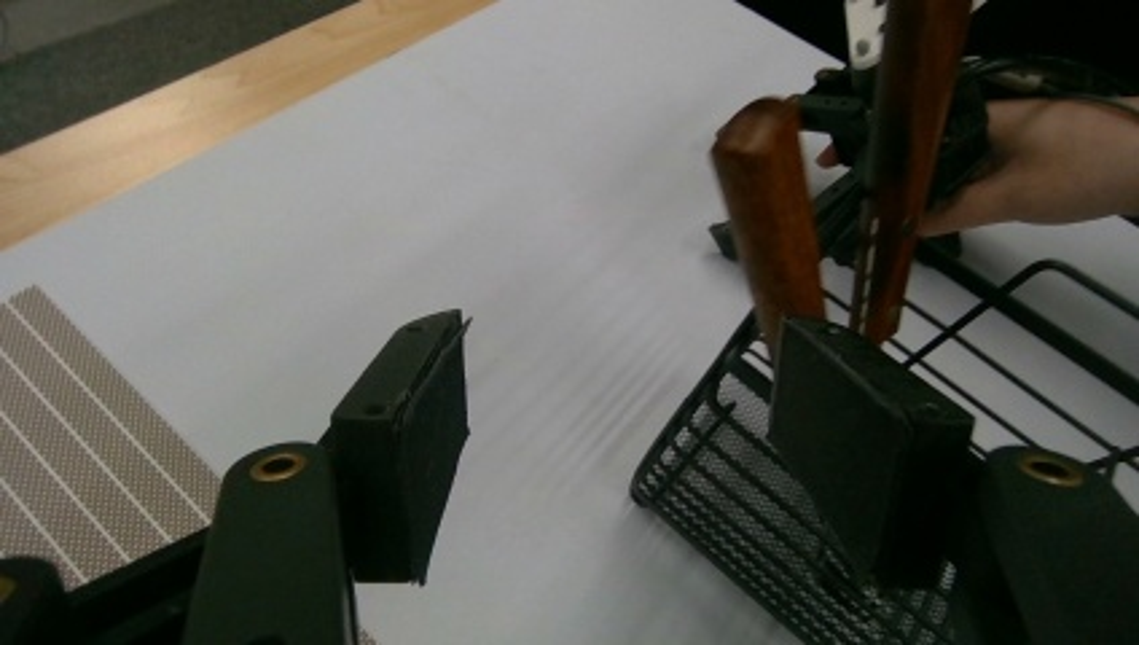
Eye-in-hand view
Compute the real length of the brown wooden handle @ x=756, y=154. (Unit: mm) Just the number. 37
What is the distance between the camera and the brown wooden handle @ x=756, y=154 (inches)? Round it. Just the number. 4
